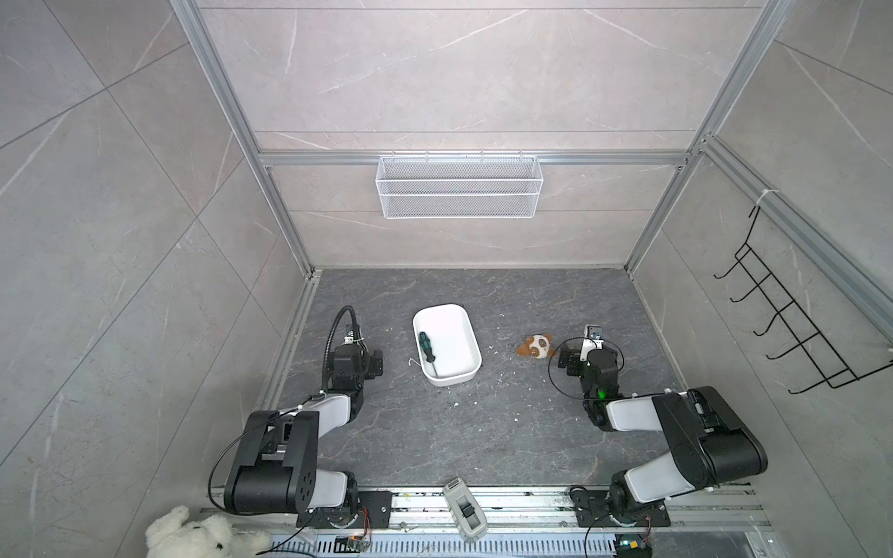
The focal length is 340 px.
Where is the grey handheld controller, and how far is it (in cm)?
(464, 506), 72.0 cm
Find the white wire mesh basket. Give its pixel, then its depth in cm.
(405, 190), 90.0 cm
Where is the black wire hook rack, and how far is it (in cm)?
(749, 256), 77.8 cm
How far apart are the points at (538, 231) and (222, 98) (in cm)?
93.8
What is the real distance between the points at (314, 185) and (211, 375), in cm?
57.8
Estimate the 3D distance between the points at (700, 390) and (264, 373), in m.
1.060
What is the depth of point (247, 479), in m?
0.432
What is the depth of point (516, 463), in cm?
81.4
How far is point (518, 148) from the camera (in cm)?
92.9
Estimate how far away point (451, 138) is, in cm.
90.4
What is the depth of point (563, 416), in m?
0.889
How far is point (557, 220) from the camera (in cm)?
112.1
